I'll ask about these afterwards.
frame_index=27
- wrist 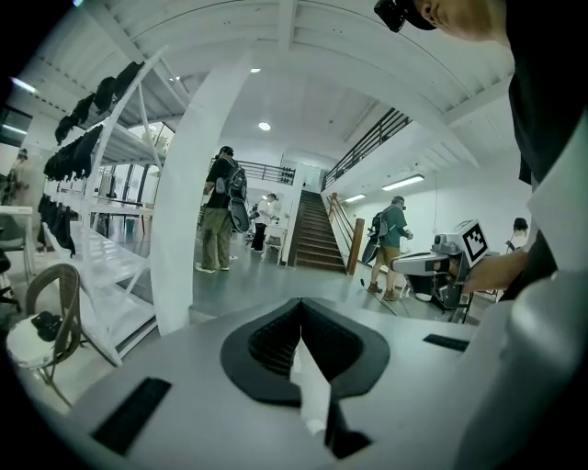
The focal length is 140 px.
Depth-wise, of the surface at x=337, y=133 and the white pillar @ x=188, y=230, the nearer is the white pillar @ x=188, y=230.
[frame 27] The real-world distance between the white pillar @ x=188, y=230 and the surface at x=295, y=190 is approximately 2.32 m.
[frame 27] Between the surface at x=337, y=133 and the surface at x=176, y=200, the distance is 6.83 m.
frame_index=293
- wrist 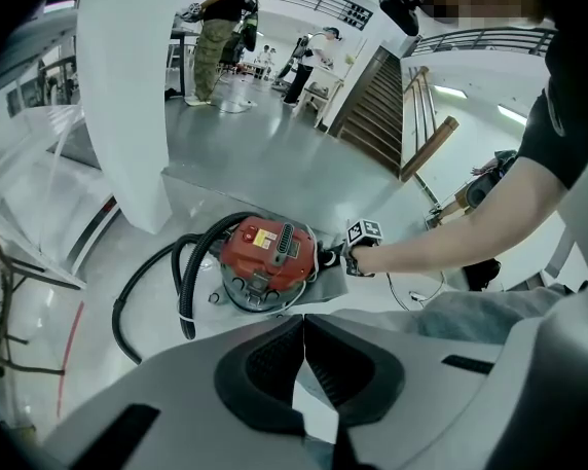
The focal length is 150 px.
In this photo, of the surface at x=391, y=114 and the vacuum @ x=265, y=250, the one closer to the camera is the vacuum @ x=265, y=250.
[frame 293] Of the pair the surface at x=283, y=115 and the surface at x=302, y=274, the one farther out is the surface at x=283, y=115.
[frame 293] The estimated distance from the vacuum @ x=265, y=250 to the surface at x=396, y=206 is 1.52 m.
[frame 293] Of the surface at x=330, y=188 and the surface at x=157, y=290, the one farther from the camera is the surface at x=330, y=188.
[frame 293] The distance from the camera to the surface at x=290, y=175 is 0.95 m.
